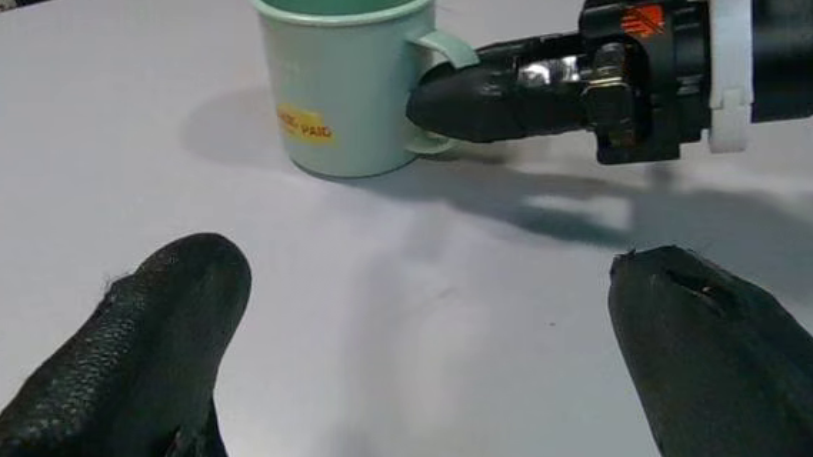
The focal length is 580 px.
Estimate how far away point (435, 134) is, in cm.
27.7
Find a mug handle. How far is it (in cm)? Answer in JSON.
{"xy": [450, 46], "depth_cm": 24.1}
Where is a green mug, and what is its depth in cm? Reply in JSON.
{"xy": [352, 37], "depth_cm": 23.5}
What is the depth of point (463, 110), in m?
0.234
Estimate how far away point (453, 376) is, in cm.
19.4
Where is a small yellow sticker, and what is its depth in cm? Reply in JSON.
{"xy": [305, 124], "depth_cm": 26.9}
